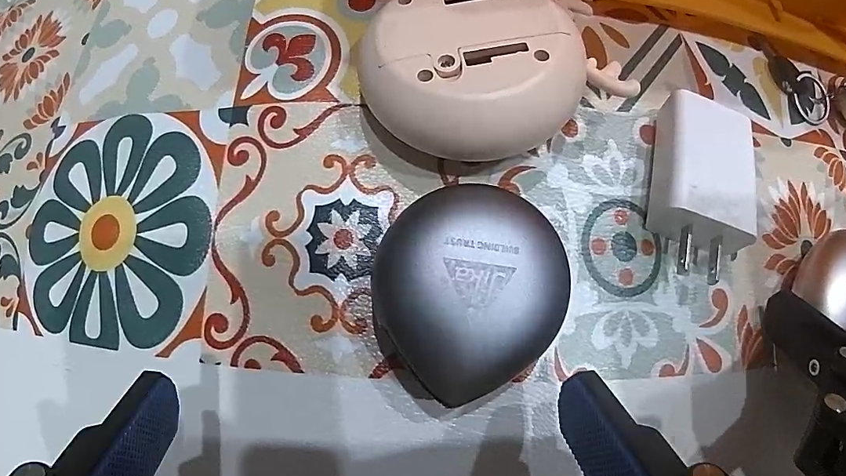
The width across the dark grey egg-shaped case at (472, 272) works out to 5.3 centimetres.
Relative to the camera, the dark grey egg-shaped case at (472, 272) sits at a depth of 11.9 centimetres.
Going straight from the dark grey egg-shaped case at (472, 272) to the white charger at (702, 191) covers 7.9 centimetres.
